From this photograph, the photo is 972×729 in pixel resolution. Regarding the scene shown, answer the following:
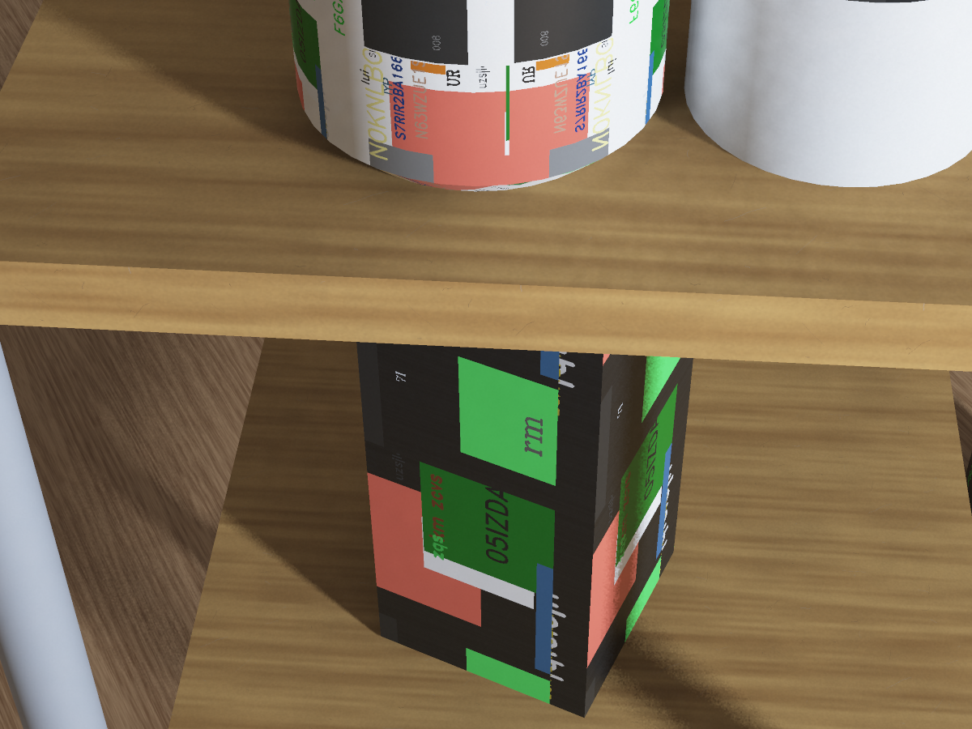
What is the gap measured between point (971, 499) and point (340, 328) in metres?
0.655

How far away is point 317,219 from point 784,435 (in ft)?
1.044

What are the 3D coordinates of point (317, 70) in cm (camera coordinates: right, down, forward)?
(-3.1, -5.4, 32.0)

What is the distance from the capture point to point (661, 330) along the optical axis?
31.4 centimetres

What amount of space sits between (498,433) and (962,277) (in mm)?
170

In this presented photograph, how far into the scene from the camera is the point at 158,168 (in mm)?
334

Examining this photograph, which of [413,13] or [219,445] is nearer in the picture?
[413,13]

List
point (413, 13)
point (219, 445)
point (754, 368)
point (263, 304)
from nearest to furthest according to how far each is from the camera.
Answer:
1. point (413, 13)
2. point (263, 304)
3. point (754, 368)
4. point (219, 445)

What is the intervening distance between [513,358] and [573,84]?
0.134 m

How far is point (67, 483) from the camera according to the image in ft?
3.059

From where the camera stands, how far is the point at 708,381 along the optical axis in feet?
2.053

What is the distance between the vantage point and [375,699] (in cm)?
53.0

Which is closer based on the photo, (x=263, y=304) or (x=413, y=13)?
(x=413, y=13)

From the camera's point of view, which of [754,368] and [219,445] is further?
[219,445]

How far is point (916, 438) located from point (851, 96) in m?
0.312

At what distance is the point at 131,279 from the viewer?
0.316m

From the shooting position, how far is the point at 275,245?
31.7 cm

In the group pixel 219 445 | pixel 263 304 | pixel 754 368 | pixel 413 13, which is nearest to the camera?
pixel 413 13

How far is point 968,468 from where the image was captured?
92.5 cm

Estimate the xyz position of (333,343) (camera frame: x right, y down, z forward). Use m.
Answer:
(-0.056, -0.008, 0.642)

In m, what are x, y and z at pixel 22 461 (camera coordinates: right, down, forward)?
(-0.092, 0.019, 0.349)

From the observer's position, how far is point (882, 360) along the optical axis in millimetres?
315

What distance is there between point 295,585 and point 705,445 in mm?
149
